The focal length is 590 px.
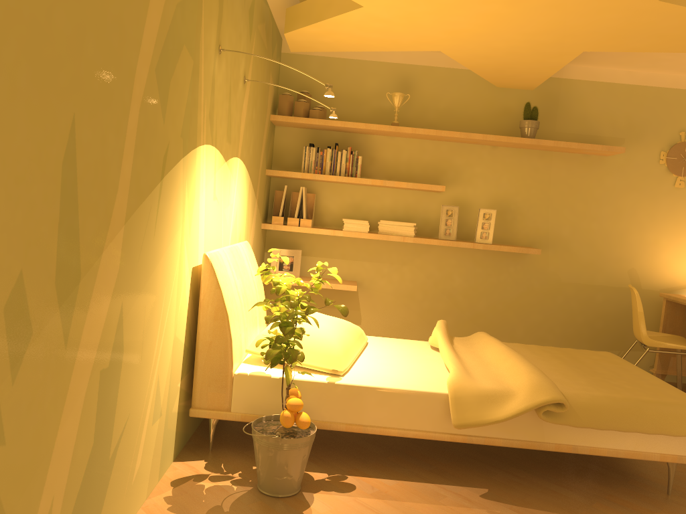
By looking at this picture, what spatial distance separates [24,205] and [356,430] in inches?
70.0

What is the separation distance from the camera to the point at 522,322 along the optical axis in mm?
4749

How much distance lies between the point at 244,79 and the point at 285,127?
4.59ft

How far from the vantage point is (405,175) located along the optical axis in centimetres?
467

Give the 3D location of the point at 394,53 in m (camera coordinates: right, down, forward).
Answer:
(0.40, -1.57, 4.60)

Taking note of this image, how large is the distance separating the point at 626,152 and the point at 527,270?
1190 mm

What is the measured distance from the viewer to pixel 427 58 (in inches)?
181

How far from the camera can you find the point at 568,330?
4.75 meters

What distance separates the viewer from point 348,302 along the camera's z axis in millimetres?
4756

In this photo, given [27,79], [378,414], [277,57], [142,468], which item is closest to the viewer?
[27,79]

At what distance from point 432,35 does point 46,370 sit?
2762mm

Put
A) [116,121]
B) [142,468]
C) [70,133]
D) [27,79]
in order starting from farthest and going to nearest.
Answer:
1. [142,468]
2. [116,121]
3. [70,133]
4. [27,79]

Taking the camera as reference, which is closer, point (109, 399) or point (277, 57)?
point (109, 399)

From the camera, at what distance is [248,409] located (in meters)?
2.59

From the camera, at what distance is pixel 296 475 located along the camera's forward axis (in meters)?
2.31

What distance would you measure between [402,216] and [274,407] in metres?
2.45

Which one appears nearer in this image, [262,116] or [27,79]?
[27,79]

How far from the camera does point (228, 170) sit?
307 cm

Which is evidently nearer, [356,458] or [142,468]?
[142,468]

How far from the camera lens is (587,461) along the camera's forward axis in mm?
2955

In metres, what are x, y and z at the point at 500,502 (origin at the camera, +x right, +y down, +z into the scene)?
(0.64, 1.01, 2.43)

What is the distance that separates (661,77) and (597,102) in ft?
1.71

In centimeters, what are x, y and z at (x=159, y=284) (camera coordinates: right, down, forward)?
(-65, 10, 211)
